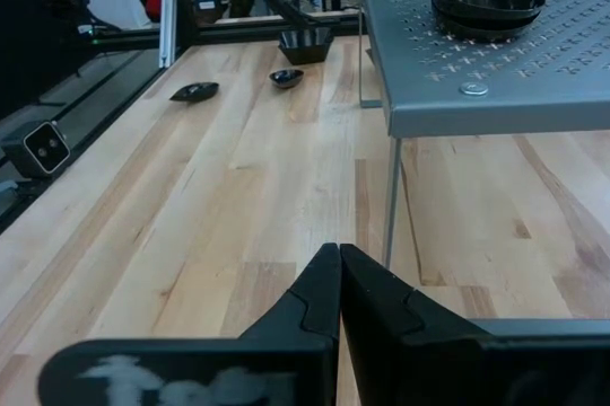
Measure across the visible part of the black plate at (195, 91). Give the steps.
True span ~ 5.6 cm
Opposite edges: (175, 92), (216, 92)
Span in pixels = 216 - 175 = 41 px
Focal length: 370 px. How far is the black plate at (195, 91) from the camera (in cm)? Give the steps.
Distance = focal length * true span / span in pixels = 370 * 5.6 / 41 = 50.5 cm
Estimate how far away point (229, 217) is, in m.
0.32
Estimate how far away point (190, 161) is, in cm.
39.6
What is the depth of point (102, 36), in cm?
76.1
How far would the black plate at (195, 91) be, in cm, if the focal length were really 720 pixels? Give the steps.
Distance = focal length * true span / span in pixels = 720 * 5.6 / 41 = 98.3 cm
